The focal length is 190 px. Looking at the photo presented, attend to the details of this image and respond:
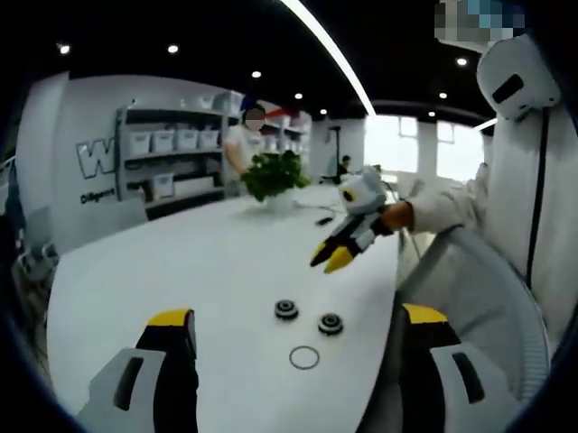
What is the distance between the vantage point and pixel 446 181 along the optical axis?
3802mm

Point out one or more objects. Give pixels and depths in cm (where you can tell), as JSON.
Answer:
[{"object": "loose black rubber ring", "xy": [305, 357]}, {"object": "green plant", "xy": [270, 175], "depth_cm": 90.2}]

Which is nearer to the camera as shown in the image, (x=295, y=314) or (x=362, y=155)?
(x=295, y=314)

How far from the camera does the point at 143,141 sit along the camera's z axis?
1.439 m

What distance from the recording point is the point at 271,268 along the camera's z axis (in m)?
0.487

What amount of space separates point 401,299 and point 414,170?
16.682ft

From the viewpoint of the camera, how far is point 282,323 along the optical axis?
0.305m

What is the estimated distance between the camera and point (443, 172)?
12.431 feet

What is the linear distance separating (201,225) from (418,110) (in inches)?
220.21

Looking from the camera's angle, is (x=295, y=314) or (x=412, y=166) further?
(x=412, y=166)

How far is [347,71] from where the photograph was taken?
7.378 ft

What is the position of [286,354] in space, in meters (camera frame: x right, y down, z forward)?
(-0.011, 0.200, 0.240)

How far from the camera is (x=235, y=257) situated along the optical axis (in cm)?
53.8

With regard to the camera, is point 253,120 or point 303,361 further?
point 253,120

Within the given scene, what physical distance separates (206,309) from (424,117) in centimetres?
576.4

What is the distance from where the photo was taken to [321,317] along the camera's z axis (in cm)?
29.5

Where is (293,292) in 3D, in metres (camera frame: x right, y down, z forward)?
(0.000, 0.152, 0.390)

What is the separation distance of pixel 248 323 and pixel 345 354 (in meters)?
0.174
